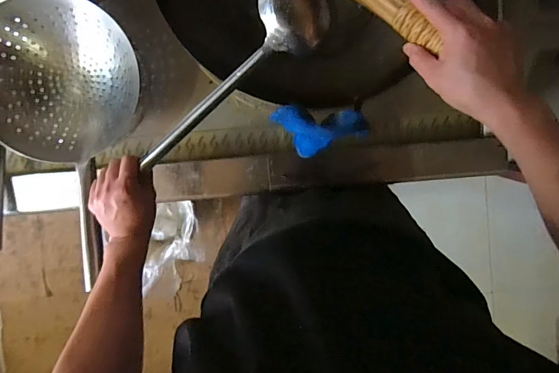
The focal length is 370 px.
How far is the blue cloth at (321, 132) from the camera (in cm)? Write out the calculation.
Edges: (271, 120), (369, 126)
Actual size ≈ 15.1 cm
Size in the image = √((369 − 271)² + (126 − 120)²) = 98 px
Depth = focal length × actual size / size in the image = 370 × 15.1 / 98 = 57.0 cm
